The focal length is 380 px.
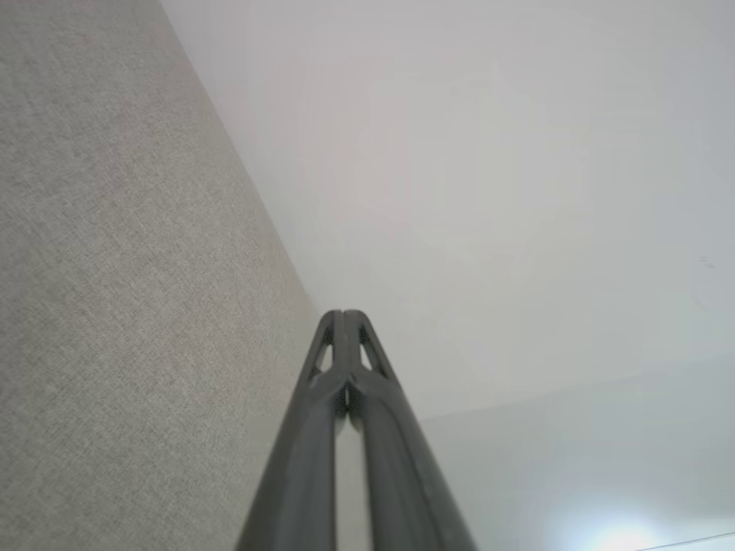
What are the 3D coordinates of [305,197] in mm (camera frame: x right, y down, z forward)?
(-103, -132, 627)

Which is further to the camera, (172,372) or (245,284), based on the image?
(245,284)

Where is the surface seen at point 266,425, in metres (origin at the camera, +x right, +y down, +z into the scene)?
(-0.077, 0.115, 0.289)

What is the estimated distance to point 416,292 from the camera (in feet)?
2.315

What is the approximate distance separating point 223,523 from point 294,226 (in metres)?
0.493

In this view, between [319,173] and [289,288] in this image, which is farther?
[319,173]

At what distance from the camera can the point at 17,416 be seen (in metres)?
0.137

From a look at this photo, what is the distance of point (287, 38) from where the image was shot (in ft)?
1.641

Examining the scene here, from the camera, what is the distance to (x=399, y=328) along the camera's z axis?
2.479 feet

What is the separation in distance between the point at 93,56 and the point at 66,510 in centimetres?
25.7

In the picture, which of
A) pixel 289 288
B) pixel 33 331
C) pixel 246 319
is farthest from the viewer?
pixel 289 288

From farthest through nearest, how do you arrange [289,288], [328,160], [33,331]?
[328,160] > [289,288] > [33,331]

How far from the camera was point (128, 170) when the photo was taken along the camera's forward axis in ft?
0.743

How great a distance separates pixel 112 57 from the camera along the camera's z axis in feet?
0.796

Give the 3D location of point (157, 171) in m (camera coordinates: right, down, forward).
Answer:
(-0.146, -0.073, 0.252)

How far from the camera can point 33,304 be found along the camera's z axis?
15.2 centimetres

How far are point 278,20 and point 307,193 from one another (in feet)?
0.817

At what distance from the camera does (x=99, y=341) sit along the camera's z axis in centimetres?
17.7

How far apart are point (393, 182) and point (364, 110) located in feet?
0.379

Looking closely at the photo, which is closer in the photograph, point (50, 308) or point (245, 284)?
point (50, 308)

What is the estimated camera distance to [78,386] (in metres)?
0.162

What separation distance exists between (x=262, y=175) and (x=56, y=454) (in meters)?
0.518

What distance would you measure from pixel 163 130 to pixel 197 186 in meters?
0.047
